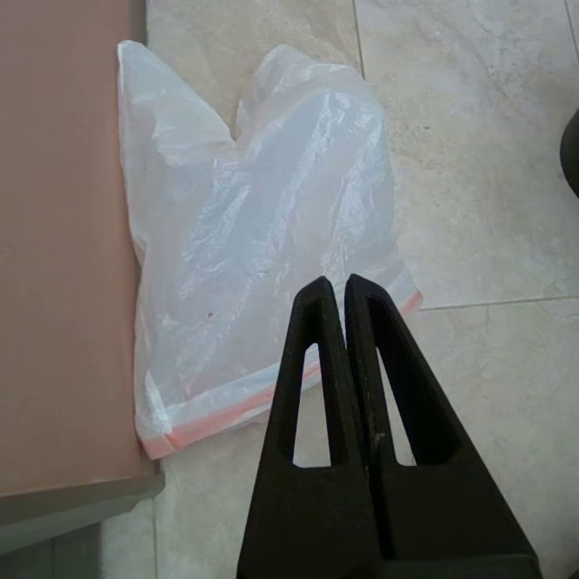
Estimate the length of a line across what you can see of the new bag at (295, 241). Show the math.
Real size ≈ 27.2 cm
Edges: (135, 250), (394, 236)
Size in pixels = √((394 - 135)² + (250 - 236)²) = 259 px
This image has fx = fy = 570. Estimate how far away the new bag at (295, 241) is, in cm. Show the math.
Depth = focal length · real size / size in pixels = 570 · 27.2 / 259 = 59.9 cm
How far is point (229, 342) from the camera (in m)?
0.576
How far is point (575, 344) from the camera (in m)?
0.696
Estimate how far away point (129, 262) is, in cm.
60.0
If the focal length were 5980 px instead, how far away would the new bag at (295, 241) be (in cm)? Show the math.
Depth = focal length · real size / size in pixels = 5980 · 27.2 / 259 = 628.0 cm
